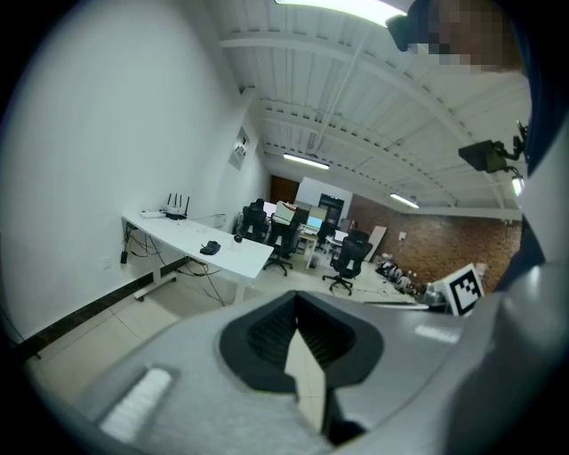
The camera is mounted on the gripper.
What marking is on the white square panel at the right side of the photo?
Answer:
It has a black and white blocky square pattern, like a printed marker tag.
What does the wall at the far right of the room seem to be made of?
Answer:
Brown brick
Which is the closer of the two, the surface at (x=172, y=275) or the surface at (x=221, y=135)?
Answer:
surface at (x=172, y=275)
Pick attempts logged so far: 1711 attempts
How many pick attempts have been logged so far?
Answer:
So far, 1711 attempts have been logged.
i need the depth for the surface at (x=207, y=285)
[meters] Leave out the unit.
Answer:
1.36
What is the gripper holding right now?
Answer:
Nothing that can be seen
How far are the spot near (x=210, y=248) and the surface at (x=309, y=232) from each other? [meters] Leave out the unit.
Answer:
2.49
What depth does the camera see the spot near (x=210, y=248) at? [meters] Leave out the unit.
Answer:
0.69
